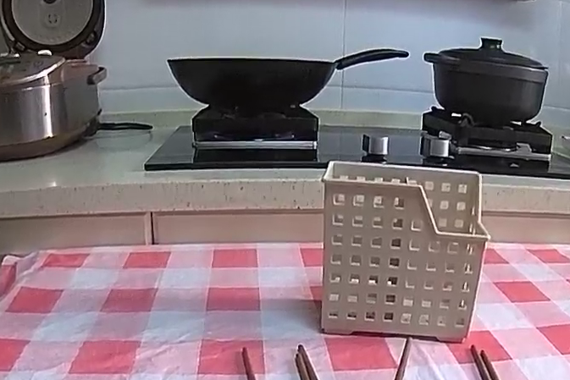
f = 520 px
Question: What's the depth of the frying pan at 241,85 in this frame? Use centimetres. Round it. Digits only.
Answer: 83

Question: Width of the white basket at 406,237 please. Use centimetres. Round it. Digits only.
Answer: 14

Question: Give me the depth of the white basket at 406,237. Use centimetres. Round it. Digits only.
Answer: 44

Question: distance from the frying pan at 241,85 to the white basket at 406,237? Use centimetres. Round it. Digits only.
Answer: 51

